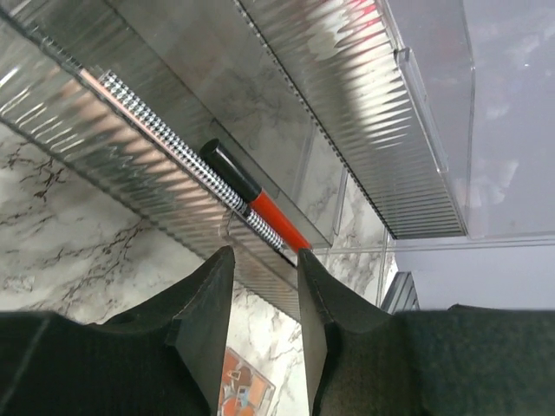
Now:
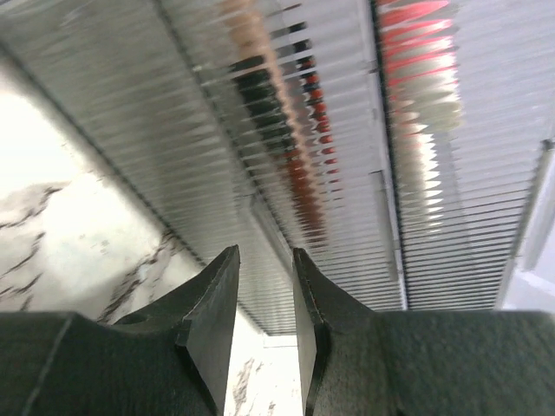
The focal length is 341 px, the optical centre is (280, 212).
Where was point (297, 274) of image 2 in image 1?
on the gripper
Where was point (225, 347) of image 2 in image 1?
on the gripper
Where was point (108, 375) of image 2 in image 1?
on the gripper
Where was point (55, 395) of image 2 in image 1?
on the gripper
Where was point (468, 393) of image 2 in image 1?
on the gripper
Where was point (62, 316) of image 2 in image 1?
on the gripper
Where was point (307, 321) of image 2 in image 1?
on the gripper
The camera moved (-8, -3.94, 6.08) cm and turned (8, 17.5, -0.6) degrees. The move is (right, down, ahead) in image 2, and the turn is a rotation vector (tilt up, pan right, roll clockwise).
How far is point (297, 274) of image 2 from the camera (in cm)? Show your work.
Match in image 1: it moves with the camera, so can't triangulate
Estimated depth ≈ 11.0 cm
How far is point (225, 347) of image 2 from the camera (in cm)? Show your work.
Match in image 1: it moves with the camera, so can't triangulate
Estimated depth ≈ 10.6 cm
